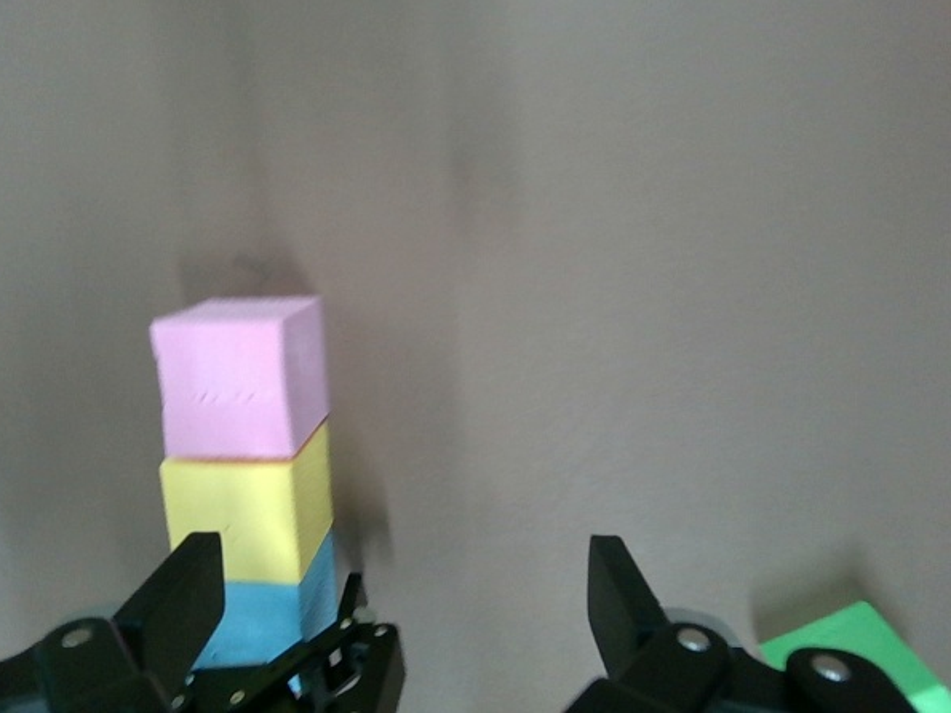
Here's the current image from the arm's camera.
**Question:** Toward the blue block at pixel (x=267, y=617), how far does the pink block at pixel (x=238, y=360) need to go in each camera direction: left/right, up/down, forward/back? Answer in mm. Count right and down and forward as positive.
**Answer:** 5, 123, 23

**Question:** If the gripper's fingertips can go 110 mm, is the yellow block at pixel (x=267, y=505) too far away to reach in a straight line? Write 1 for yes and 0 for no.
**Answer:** 1

